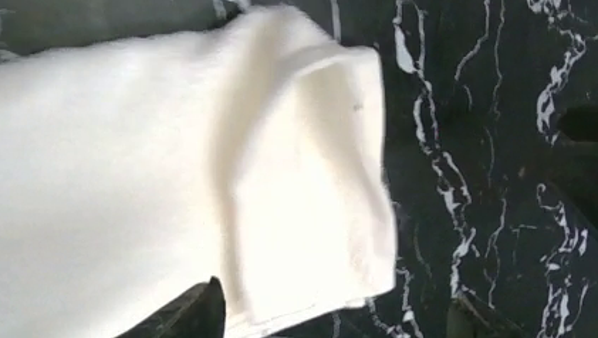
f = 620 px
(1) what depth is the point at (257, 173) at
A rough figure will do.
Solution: Somewhere near 297 mm.
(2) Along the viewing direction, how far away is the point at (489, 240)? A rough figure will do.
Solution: It's 408 mm away.
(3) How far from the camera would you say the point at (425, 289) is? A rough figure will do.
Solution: Maybe 391 mm.
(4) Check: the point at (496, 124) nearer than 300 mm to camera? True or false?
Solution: false
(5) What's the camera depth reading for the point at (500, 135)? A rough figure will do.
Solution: I'd estimate 385 mm.
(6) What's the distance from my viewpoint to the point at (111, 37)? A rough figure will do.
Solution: Roughly 261 mm from the viewpoint.
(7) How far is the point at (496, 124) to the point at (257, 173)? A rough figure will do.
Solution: The distance is about 168 mm.
